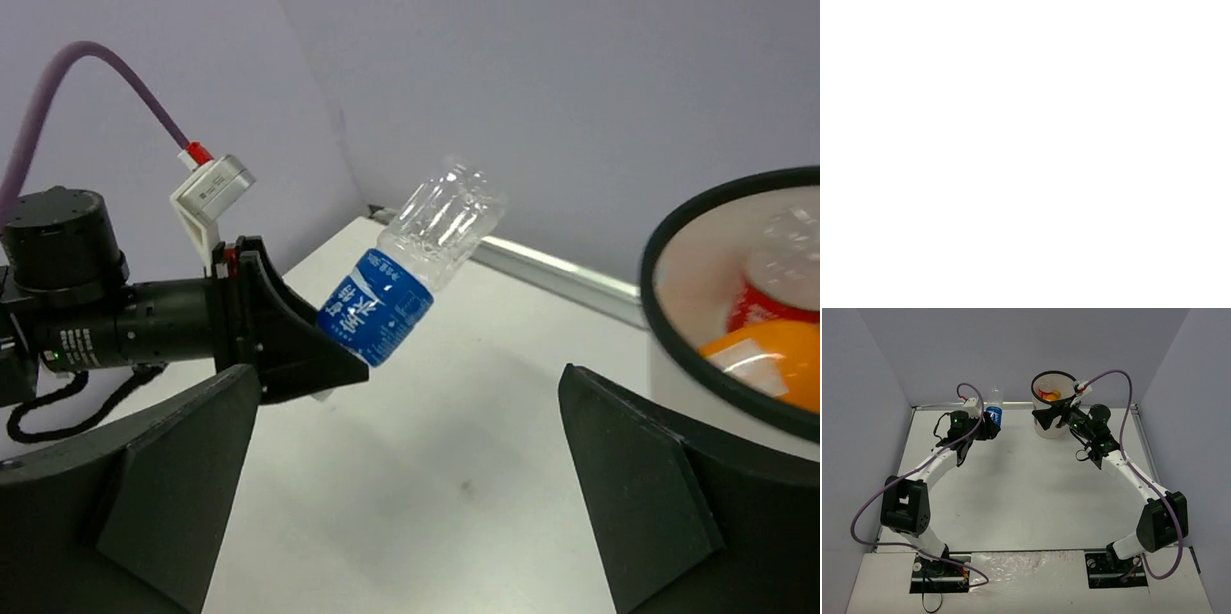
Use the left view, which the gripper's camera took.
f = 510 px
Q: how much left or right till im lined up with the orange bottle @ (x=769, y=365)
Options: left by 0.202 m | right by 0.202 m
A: right by 0.202 m
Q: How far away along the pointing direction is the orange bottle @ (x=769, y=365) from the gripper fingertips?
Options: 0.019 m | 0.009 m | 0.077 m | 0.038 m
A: 0.077 m
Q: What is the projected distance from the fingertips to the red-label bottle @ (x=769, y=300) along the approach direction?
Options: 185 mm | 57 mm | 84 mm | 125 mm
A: 125 mm
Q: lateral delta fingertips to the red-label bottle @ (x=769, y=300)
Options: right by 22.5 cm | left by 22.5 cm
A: right by 22.5 cm
